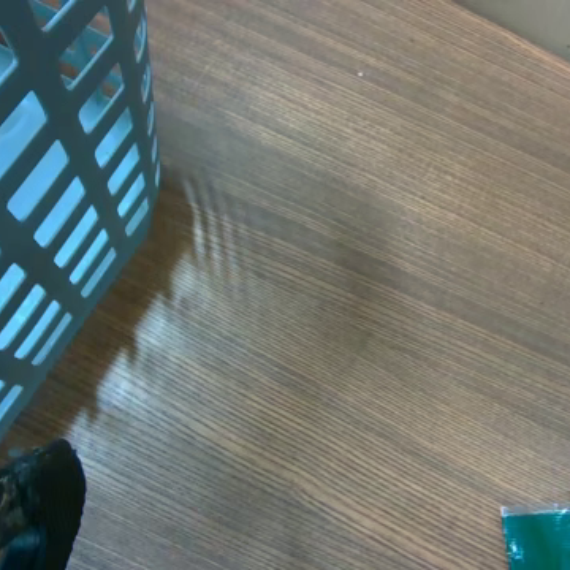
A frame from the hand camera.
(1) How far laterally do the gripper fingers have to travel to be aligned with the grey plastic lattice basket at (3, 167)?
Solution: left 99 millimeters
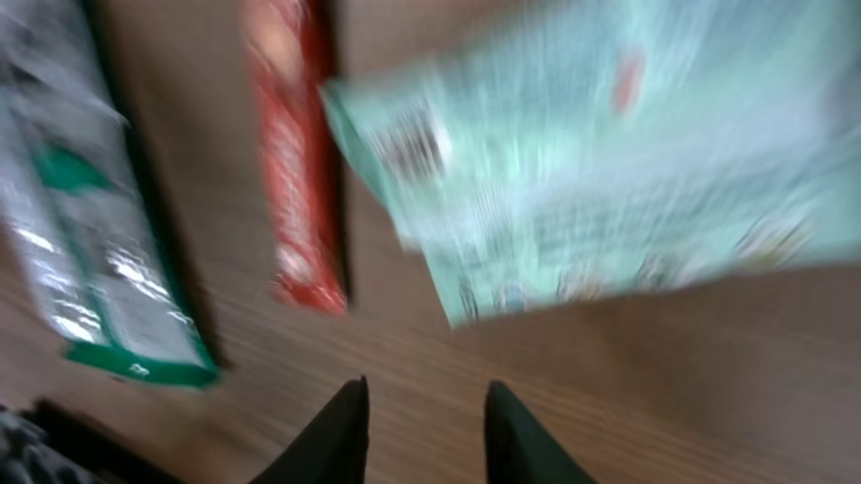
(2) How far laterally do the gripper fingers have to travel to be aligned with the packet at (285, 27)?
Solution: left 45 millimeters
